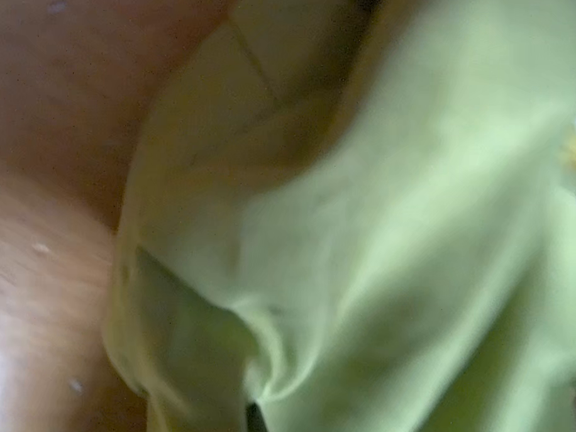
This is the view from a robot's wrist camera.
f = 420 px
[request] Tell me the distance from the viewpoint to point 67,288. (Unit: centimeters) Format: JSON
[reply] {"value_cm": 11.6}
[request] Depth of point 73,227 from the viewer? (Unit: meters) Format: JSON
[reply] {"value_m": 0.112}
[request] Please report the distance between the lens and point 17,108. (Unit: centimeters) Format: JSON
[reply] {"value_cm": 9.5}
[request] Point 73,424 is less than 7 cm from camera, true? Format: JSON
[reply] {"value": false}
